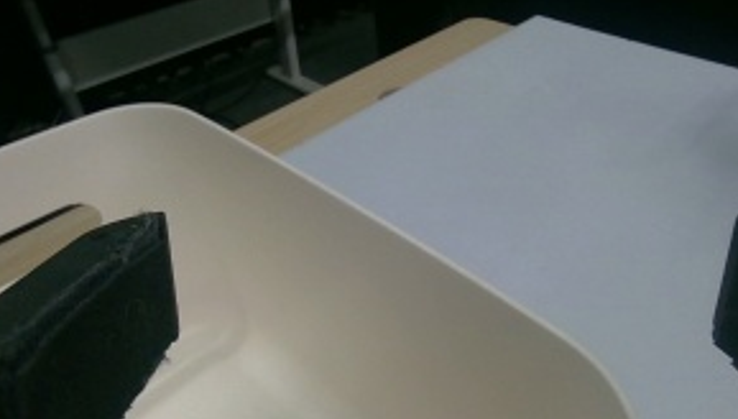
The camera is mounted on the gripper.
[request] Is pixel (x=348, y=62) out past 5 metres from the camera?
[reply] No
[request] Tell me whether pixel (x=560, y=277) is closer to the camera than pixel (x=522, y=164).
[reply] Yes
[request] I'd like the distance from the camera to pixel (x=440, y=215). [m] Tell me briefly.
[reply] It's roughly 0.425 metres from the lens.
[request] Work out how far pixel (x=639, y=1) is from the camera's viewpoint. [m] Tell me briefly.
[reply] About 0.979 metres.
